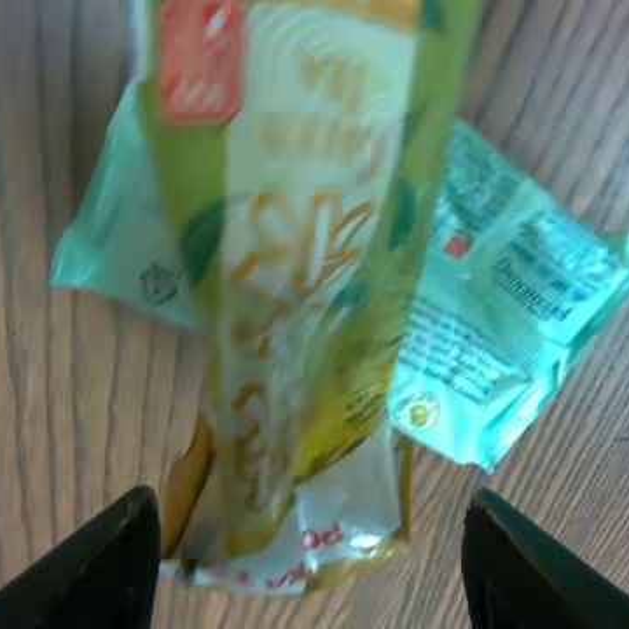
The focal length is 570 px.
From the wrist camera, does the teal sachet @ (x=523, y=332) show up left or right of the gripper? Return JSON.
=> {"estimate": "right"}
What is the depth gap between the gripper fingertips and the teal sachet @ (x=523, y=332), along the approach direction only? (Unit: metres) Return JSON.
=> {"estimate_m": 0.039}
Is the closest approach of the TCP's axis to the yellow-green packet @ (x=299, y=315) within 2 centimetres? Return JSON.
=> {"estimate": false}
